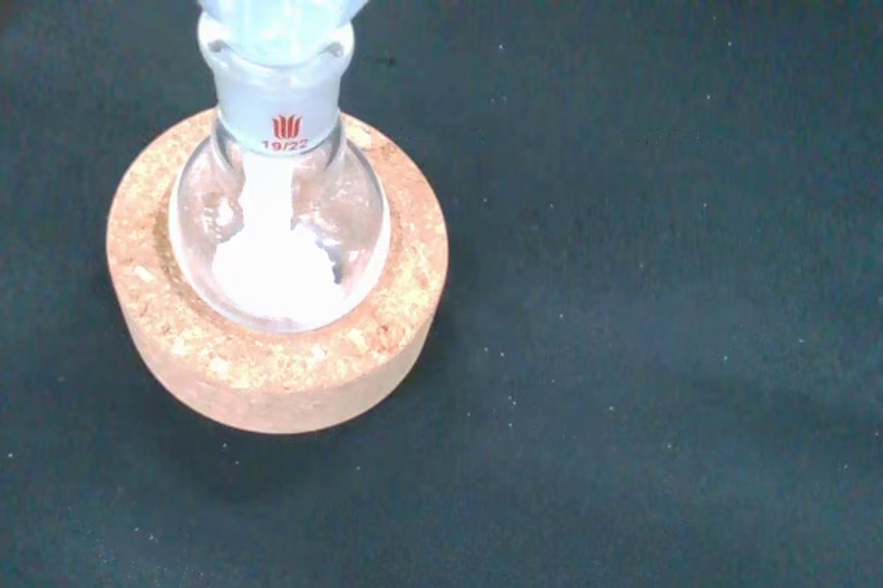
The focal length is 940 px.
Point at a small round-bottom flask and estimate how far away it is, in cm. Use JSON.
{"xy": [279, 205], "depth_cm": 19.7}
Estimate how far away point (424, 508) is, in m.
0.231
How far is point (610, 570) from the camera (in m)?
0.232
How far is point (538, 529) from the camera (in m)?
0.233
